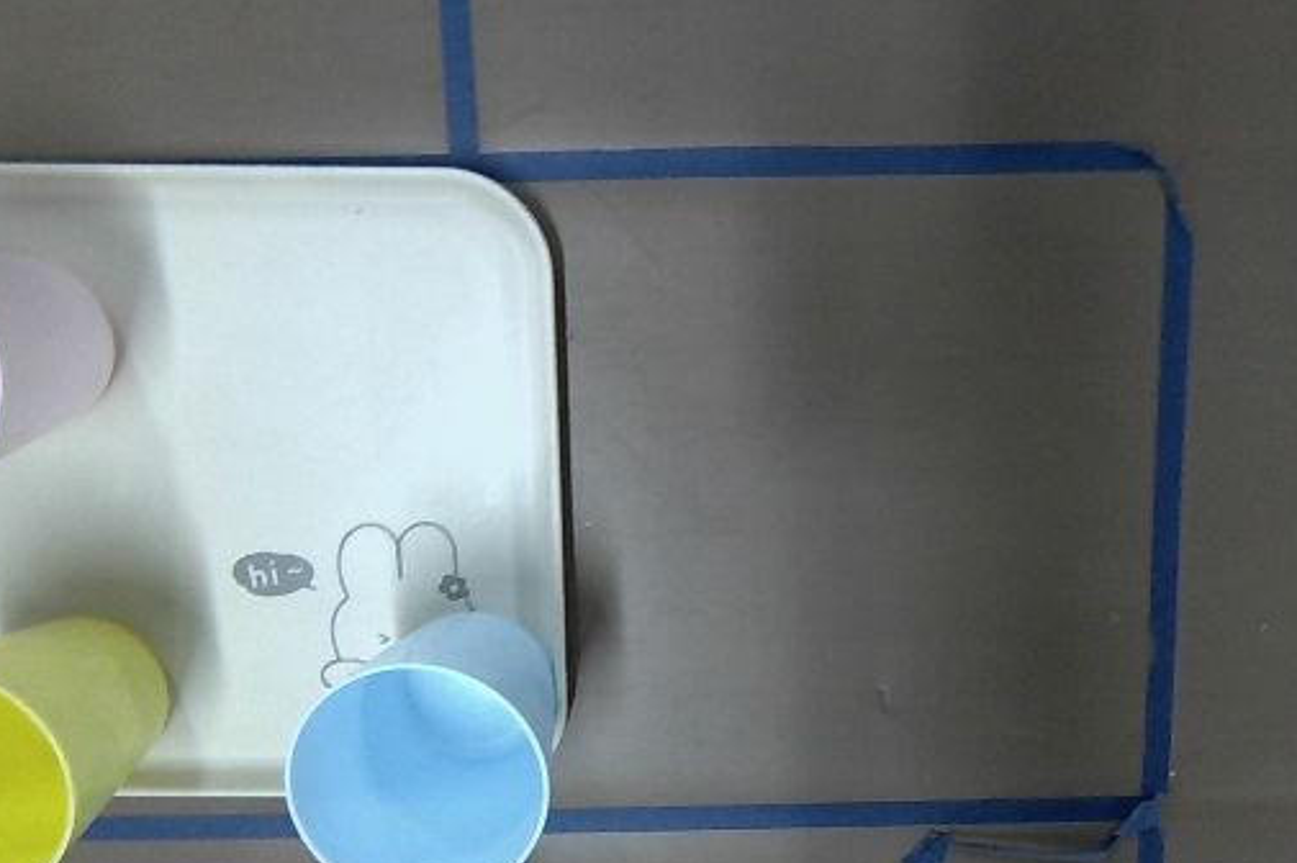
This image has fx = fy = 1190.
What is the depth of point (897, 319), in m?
0.408
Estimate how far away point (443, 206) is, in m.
0.395
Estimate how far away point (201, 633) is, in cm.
42.4
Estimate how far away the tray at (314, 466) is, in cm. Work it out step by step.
Physical size ≈ 22.3 cm
Opposite edges: (247, 168), (247, 794)
Apparent size = 794 − 168 = 626 px
Depth = focal length × physical size / apparent size = 1190 × 22.3 / 626 = 42.4 cm
